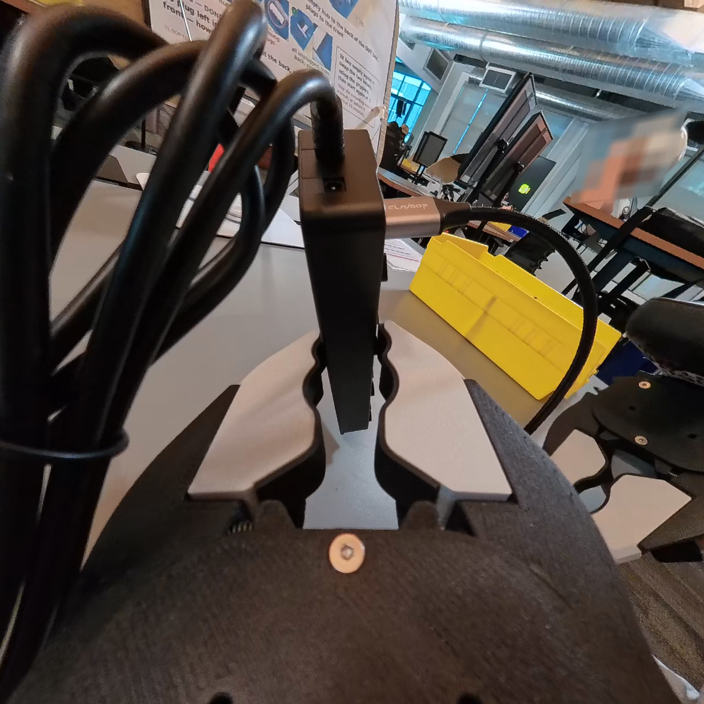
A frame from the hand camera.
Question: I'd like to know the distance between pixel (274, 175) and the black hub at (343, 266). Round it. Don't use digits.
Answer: Three centimetres

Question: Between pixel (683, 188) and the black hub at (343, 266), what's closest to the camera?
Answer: The black hub at (343, 266)

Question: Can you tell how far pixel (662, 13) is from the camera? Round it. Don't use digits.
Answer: Three hundred two centimetres

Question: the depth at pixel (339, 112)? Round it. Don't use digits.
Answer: Seven centimetres

